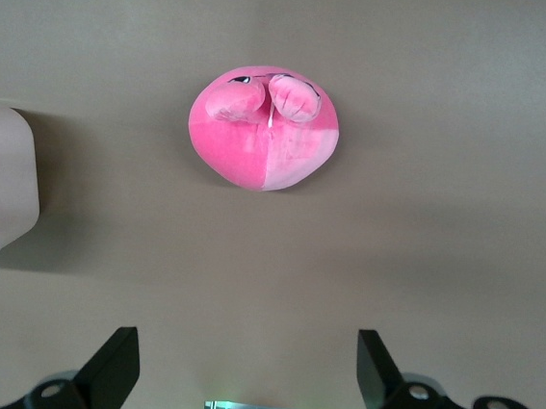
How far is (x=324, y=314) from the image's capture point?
24.33 inches

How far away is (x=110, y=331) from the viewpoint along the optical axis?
64.4 cm

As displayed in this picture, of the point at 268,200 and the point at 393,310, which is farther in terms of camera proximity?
the point at 393,310

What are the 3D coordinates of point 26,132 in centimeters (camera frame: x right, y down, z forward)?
(-35.0, -10.3, 52.7)

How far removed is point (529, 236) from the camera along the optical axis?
1.862 ft

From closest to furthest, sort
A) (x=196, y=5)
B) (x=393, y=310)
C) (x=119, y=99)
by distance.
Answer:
(x=196, y=5) < (x=119, y=99) < (x=393, y=310)

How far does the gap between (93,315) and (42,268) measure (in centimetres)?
11.3

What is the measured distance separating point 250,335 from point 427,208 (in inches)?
13.99

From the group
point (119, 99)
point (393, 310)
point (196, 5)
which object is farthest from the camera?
point (393, 310)

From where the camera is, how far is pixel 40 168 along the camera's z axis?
569 mm

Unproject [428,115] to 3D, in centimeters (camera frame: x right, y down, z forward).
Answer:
(22.1, -12.6, 52.6)

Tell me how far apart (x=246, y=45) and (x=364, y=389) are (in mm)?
476

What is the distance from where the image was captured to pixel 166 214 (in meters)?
0.582

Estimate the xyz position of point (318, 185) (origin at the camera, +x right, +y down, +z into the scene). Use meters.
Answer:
(0.068, -0.029, 0.559)

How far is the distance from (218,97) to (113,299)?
0.439 metres

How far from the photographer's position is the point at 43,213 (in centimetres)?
58.8

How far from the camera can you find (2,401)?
27.25 inches

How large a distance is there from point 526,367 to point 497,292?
159 millimetres

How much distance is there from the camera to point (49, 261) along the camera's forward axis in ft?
2.007

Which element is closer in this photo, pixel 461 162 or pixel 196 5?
pixel 196 5

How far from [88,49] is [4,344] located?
0.531m

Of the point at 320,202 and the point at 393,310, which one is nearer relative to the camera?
the point at 320,202

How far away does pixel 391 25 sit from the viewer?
0.496 metres
